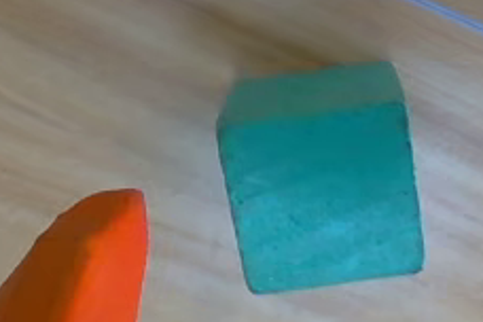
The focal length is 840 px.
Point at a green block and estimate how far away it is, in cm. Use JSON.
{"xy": [314, 142], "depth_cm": 17.5}
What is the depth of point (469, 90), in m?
0.21
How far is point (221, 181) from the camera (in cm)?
22.0
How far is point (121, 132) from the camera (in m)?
0.21
